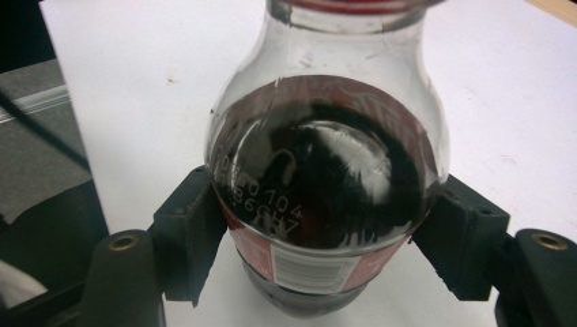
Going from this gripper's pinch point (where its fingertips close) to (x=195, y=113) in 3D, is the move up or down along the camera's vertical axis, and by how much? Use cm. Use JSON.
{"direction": "up", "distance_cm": 4.7}

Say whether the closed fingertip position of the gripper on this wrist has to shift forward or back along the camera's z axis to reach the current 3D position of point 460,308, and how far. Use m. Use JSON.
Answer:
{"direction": "forward", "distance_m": 0.056}

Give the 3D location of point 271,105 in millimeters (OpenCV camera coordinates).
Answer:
(-4, -14, 72)

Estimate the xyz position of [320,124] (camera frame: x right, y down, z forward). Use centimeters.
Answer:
(0.8, -0.9, 6.9)

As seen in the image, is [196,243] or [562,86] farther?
[562,86]

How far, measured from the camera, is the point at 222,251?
0.18 m

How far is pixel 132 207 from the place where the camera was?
20.0 centimetres

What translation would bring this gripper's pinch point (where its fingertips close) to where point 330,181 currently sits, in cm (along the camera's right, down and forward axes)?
(0.1, -0.2, -4.4)

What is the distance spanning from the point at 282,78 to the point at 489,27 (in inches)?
13.85

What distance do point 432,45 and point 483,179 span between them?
0.16 metres

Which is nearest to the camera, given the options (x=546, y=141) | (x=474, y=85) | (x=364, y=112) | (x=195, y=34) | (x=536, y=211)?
(x=364, y=112)

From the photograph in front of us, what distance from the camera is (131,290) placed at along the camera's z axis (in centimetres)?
5.3

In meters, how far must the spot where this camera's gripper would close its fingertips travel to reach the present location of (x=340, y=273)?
0.04

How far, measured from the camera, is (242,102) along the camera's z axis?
0.08 meters

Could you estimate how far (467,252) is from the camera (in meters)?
0.07

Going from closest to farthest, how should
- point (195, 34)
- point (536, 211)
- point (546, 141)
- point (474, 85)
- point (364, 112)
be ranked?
point (364, 112), point (536, 211), point (546, 141), point (474, 85), point (195, 34)

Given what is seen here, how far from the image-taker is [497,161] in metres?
0.22

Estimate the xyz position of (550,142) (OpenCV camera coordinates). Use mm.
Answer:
(209, -16, 233)

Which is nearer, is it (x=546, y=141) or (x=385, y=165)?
(x=385, y=165)

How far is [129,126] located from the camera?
9.35 inches

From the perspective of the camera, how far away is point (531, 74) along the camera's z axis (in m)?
0.28

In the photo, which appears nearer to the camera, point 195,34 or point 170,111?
point 170,111

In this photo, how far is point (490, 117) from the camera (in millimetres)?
247

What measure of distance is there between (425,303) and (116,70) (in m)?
0.31

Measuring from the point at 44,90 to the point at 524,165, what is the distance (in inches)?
50.60

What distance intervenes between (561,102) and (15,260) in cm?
49.3

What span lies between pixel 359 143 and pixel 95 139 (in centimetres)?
23.3
